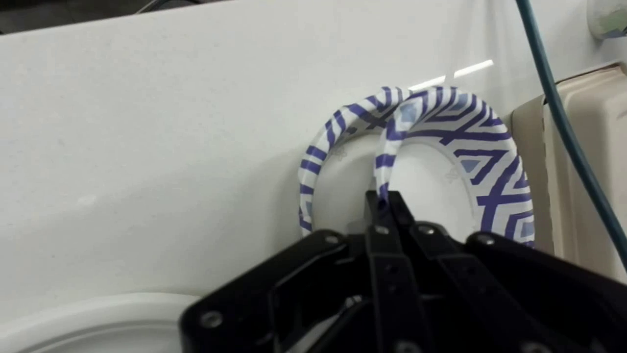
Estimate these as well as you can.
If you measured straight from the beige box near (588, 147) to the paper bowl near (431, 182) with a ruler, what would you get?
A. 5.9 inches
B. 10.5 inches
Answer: A
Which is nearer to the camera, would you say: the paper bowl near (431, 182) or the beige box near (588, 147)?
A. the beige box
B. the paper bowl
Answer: B
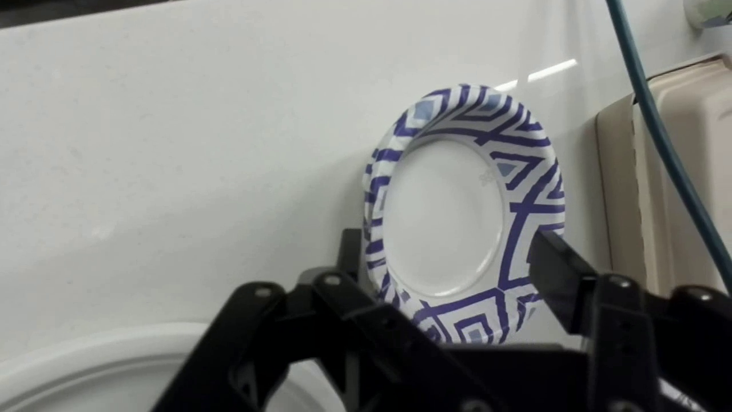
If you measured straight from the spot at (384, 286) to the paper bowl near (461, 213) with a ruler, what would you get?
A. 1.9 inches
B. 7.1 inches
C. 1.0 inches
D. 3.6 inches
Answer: D
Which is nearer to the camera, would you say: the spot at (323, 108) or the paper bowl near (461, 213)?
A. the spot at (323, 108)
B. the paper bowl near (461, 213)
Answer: A
